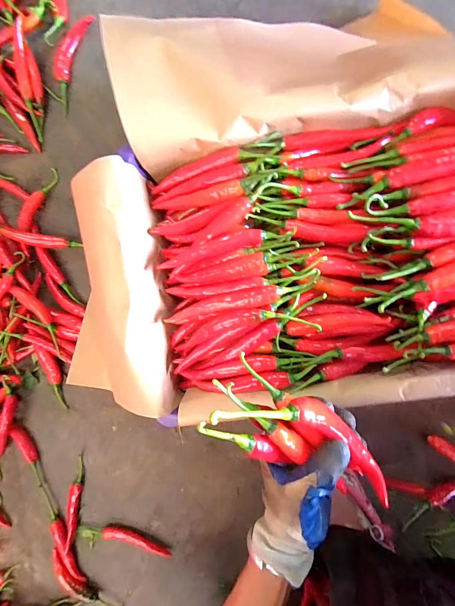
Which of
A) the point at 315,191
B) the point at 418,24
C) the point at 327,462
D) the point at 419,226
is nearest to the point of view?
the point at 327,462

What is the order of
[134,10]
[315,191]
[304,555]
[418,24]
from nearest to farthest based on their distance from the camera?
1. [304,555]
2. [315,191]
3. [418,24]
4. [134,10]

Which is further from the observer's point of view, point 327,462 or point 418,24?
point 418,24

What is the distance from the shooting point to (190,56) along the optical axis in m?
0.34

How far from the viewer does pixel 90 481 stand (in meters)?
0.50

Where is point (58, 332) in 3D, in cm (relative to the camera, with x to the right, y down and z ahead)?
(-27.0, 4.8, 48.5)

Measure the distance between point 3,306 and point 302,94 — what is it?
1.717 feet

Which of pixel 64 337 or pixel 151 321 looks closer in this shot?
pixel 151 321

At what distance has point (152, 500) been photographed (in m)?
0.49

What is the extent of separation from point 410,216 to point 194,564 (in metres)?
0.59

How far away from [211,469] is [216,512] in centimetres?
6.6

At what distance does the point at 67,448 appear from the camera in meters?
0.50

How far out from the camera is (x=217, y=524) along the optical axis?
19.00 inches

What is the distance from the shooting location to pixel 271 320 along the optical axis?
1.101 feet

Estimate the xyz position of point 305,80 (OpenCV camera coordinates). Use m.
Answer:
(0.091, -0.261, 0.356)

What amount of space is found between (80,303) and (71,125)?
29.3 centimetres

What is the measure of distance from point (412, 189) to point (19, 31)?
2.038 ft

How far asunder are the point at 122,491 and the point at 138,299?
355mm

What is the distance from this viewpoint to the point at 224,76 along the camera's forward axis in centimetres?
33.6

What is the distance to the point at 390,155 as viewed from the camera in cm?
34.2

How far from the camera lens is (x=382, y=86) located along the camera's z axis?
0.32 metres

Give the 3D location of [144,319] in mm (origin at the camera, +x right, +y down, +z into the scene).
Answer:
(-94, 18, 345)
